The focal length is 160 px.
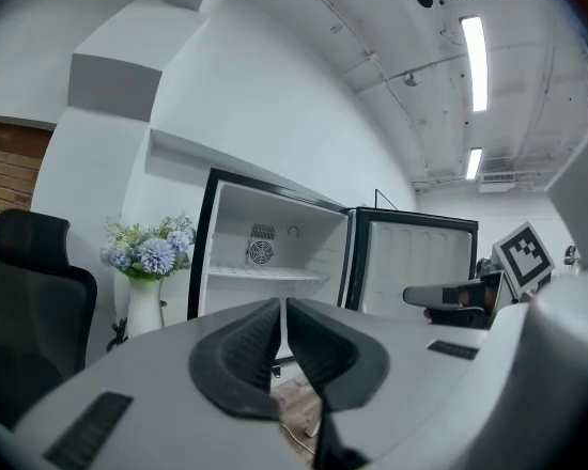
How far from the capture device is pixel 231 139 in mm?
626

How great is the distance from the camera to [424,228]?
0.381 m

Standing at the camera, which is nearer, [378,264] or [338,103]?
[378,264]

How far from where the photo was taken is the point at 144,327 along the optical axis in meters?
0.223

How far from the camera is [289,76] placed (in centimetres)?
83.6

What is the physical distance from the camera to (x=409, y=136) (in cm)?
205.9

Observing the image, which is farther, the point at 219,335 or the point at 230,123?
the point at 230,123

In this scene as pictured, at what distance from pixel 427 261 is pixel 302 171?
31.19 inches

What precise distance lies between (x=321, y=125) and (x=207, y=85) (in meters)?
0.834

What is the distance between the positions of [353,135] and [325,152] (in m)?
0.592

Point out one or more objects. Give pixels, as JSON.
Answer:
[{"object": "white shelf", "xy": [257, 271]}]

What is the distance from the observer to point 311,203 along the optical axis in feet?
1.272

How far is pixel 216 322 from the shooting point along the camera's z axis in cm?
7.5

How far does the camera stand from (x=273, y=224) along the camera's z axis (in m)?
0.554

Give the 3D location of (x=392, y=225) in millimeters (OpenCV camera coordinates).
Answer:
(268, -21, 405)

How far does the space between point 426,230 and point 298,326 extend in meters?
0.463

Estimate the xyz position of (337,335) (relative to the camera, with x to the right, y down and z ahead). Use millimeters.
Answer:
(20, 47, 69)

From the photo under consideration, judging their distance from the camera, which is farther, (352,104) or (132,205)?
(352,104)
